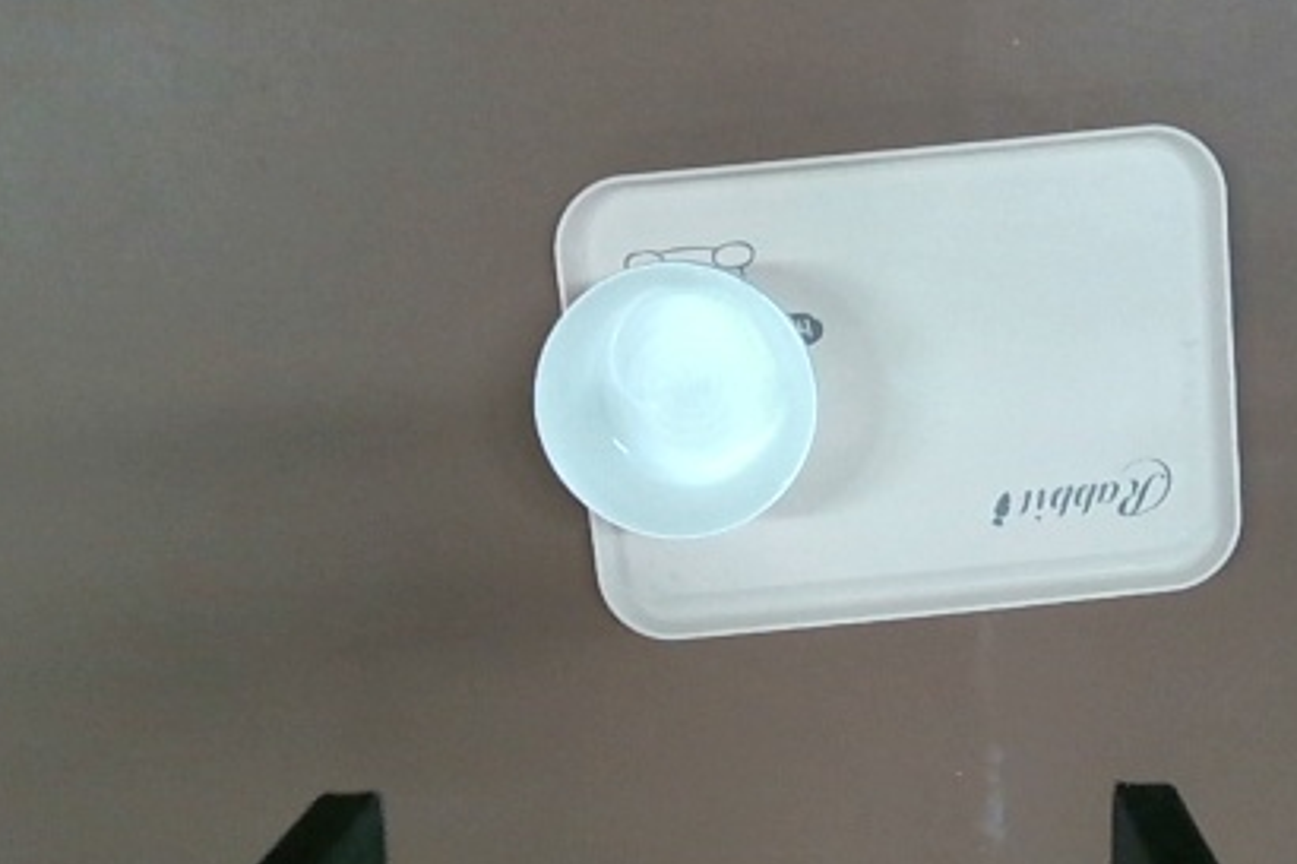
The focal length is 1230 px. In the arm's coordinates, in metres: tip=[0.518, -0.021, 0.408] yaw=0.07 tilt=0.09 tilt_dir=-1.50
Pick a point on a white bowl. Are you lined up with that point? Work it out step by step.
White bowl: at (678, 378)
Where the gripper would land: (808, 344)
Gap right in the image ≈ -0.060 m
Gap up in the image ≈ -0.020 m
Image right, in the arm's axes = (cos(yaw), sin(yaw)) = (cos(0.07), sin(0.07)) = (0.998, 0.070)
Image up, in the arm's axes = (-sin(yaw), cos(yaw)) = (-0.070, 0.998)
Move = gap right × image right + gap up × image up = -0.060 × (0.998, 0.070) + (-0.020) × (-0.070, 0.998) = (-0.058, -0.024) m
Target = tip + move = (0.518, -0.021) + (-0.058, -0.024) = (0.460, -0.045) m
Distance to move = √((-0.058)² + (-0.024)²) = 0.063 m
Lined up (within 0.02 m)? 0.063 ≥ 0.02, so no
